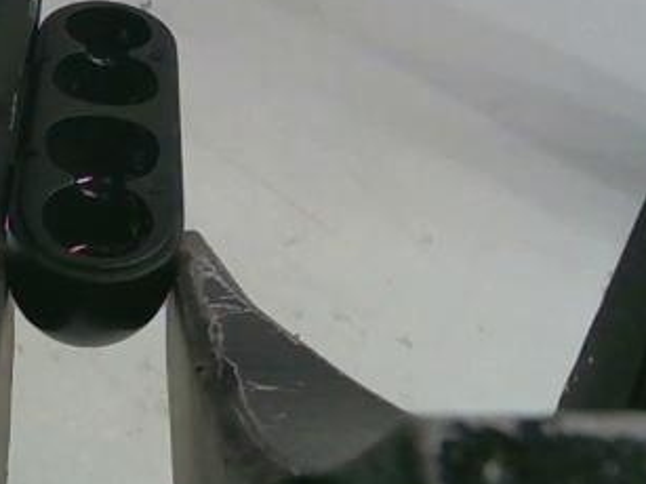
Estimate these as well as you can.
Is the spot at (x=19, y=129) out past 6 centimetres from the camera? Yes
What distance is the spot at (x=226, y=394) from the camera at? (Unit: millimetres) 85 millimetres
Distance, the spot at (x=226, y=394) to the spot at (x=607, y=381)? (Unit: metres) 0.335 metres
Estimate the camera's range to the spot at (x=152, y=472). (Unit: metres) 0.290 metres
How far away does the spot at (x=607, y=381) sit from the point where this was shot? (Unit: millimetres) 396 millimetres
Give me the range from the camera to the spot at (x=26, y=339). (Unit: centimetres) 30.2 centimetres
